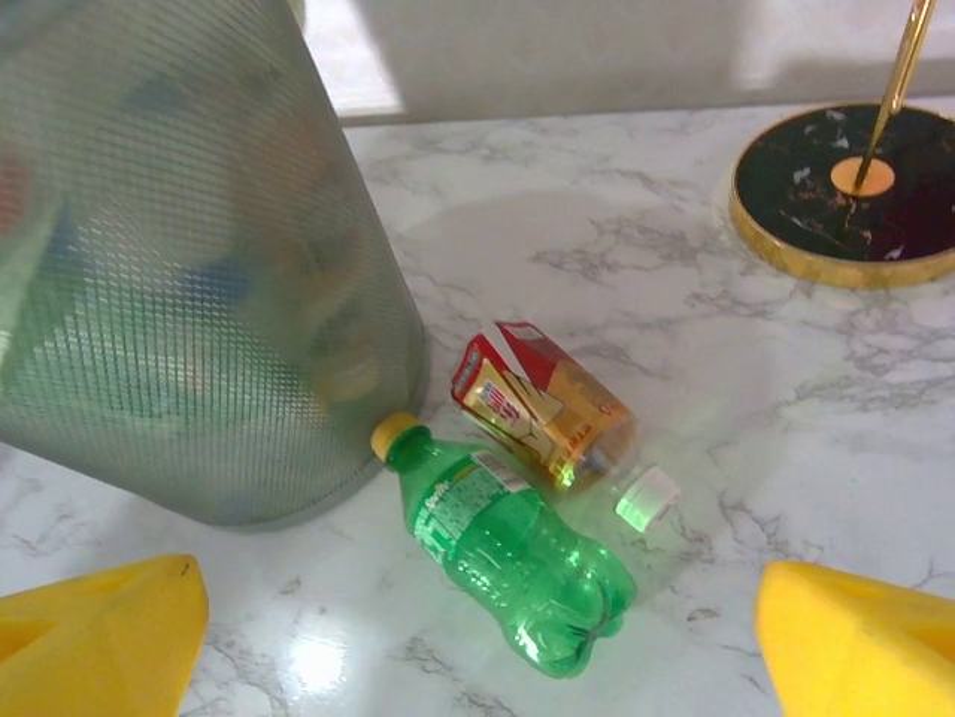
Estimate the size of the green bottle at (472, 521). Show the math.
Real size ≈ 15.7 cm
Opposite edges: (374, 434), (600, 635)
Apparent size = √((600 − 374)² + (635 − 434)²) = 302 px
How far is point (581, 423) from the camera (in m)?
0.288
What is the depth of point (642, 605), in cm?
28.9
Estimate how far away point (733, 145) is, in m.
0.448
